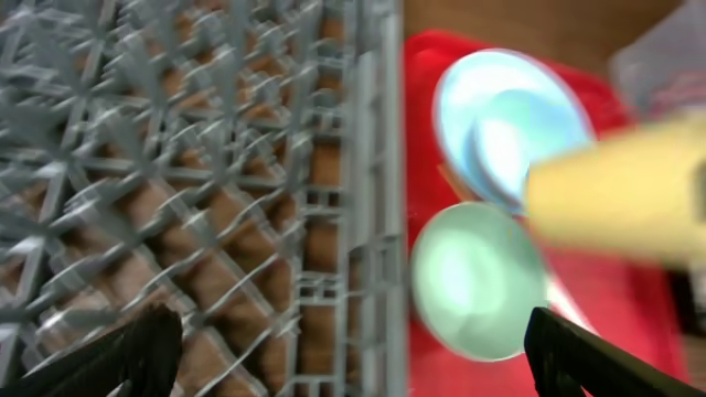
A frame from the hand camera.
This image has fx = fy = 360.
Give me the range from the camera to the spot at <188, 363>. Use cm. Format: JSON
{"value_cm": 24.1}
The spot at <473, 206> from the spot at <676, 83>, distance in cm? Format: JSON
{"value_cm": 30.9}
Please determine how far apart the spot at <479, 85> and the spot at <74, 264> are. Use cm. Format: JSON
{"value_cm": 38.4}
